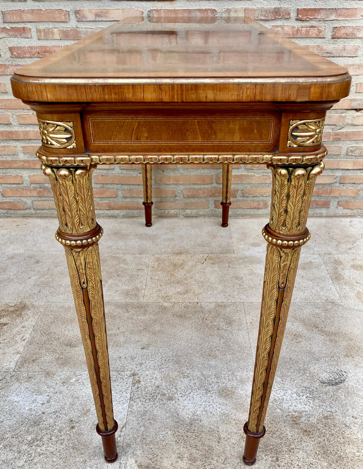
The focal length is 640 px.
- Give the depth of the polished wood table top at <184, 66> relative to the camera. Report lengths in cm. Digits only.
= 85.4
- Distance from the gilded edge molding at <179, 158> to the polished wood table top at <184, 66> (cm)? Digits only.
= 12.3
